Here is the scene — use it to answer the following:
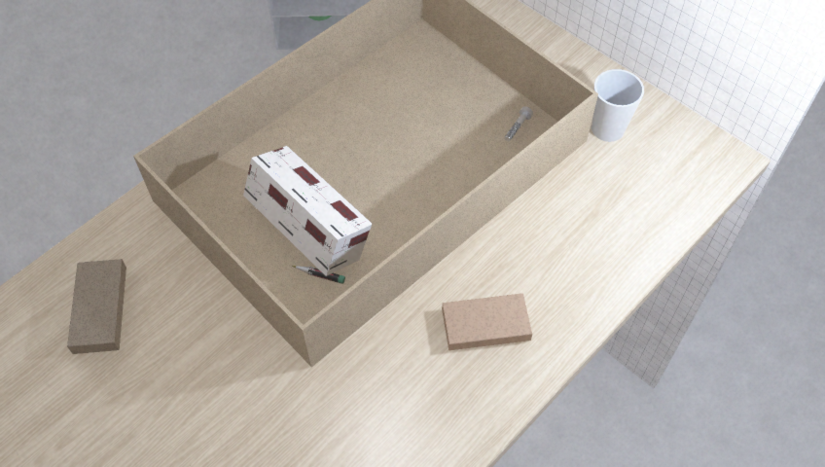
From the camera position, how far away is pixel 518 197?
4.848ft

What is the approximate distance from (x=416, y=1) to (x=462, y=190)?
38.6cm

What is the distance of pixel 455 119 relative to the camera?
1564mm

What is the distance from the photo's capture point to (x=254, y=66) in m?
2.902

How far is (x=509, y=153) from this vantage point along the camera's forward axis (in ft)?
5.000

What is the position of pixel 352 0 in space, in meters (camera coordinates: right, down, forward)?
(-0.186, -0.723, 2.849)

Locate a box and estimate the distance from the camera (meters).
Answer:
[486, 321], 1.336 meters

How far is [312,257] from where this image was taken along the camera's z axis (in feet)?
4.514

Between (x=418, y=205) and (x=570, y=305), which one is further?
(x=418, y=205)

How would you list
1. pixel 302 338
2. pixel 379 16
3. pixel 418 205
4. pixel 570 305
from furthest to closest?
pixel 379 16 > pixel 418 205 > pixel 570 305 > pixel 302 338

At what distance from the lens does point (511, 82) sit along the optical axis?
1595mm

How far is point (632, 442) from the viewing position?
2236mm

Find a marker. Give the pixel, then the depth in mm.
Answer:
(320, 274), 1389 mm

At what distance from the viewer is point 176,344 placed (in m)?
1.344

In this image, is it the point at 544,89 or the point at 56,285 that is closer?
the point at 56,285

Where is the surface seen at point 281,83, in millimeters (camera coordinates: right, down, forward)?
(-216, -248, 1515)

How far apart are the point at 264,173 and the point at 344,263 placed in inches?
7.20

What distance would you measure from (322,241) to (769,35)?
2.384 ft

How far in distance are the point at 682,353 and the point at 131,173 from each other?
1.621 metres
